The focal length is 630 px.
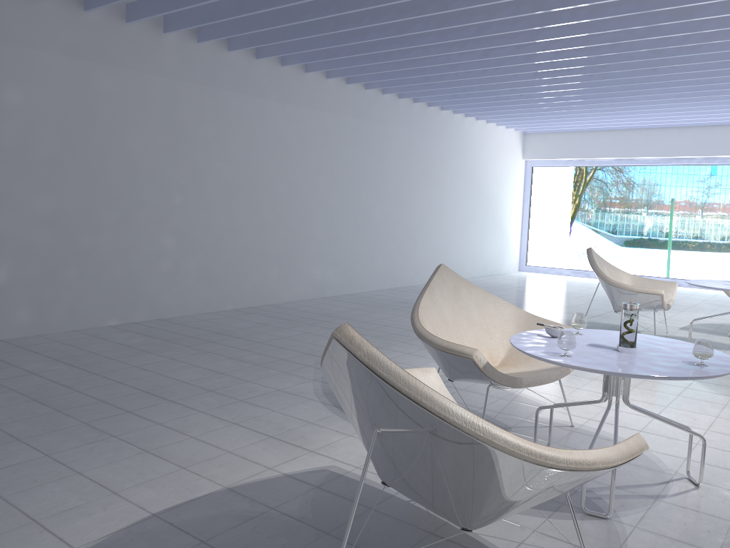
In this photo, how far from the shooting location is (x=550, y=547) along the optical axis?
6.55 feet

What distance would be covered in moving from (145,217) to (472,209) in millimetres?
5795

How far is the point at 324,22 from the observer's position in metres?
5.19

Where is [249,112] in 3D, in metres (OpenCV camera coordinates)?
(-1.14, -1.58, 6.20)

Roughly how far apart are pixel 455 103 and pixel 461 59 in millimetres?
2447

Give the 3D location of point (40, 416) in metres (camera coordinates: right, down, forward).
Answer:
(-1.54, 0.68, 3.01)

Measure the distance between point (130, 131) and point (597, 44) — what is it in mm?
3927

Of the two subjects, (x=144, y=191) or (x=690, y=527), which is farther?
(x=144, y=191)

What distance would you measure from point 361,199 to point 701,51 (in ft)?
12.6

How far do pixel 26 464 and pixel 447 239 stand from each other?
24.7 ft

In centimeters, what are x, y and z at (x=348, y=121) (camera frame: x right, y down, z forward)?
(-19, -178, 740)

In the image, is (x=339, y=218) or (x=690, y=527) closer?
(x=690, y=527)

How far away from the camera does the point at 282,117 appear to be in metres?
6.56

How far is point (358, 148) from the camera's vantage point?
7580 millimetres

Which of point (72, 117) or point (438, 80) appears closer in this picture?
point (72, 117)

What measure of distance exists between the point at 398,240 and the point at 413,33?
3626 millimetres

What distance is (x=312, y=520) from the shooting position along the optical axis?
211 centimetres

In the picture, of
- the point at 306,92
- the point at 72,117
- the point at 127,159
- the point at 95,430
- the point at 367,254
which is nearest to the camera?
the point at 95,430

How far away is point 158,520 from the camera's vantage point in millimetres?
2074

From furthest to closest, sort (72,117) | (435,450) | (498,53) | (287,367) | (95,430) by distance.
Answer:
(498,53) > (72,117) > (287,367) > (95,430) > (435,450)

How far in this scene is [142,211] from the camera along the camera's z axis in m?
5.38

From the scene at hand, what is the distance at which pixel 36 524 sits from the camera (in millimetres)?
2017

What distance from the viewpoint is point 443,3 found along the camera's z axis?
450 centimetres
